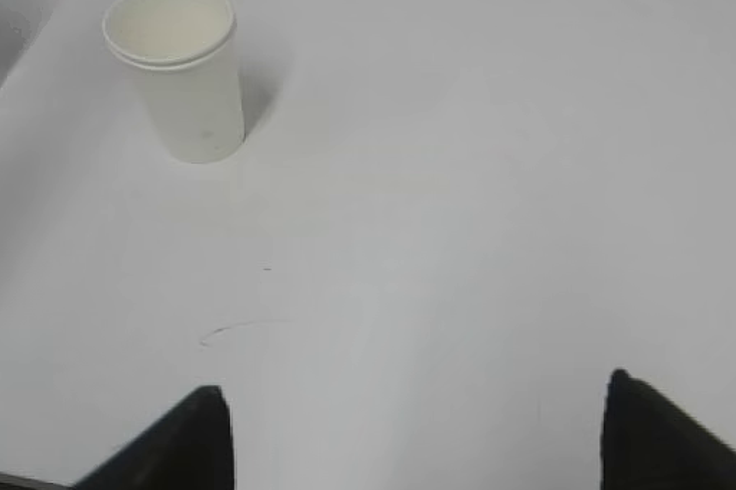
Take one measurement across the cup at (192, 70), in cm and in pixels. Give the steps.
Actual size ~ 6.0 cm
Opposite edges: (132, 76), (238, 67)
Size in pixels = sqrt((238 - 132)**2 + (76 - 67)**2) = 106 px
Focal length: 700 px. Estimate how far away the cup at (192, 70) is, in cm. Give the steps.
Depth = focal length * actual size / size in pixels = 700 * 6.0 / 106 = 39.6 cm
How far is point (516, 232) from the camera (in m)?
0.433
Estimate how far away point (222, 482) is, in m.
0.113
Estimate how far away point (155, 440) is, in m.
0.096
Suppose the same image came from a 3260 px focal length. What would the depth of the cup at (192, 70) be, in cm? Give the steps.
Depth = focal length * actual size / size in pixels = 3260 * 6.0 / 106 = 184.5 cm
